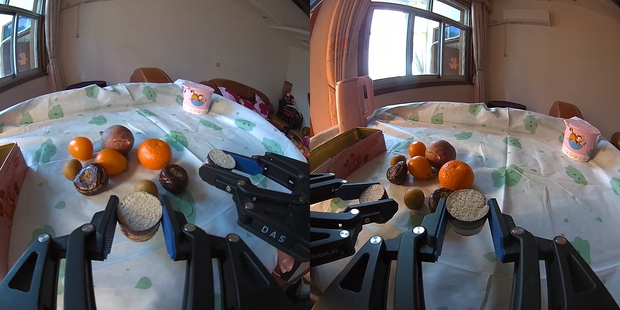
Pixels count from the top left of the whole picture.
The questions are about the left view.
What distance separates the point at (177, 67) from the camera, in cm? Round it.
226 cm
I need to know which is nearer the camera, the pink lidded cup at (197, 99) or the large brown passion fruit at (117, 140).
the large brown passion fruit
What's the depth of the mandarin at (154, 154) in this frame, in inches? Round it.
7 in
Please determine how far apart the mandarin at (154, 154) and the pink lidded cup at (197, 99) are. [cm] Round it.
30 cm
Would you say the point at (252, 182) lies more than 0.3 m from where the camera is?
no
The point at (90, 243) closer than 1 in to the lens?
no
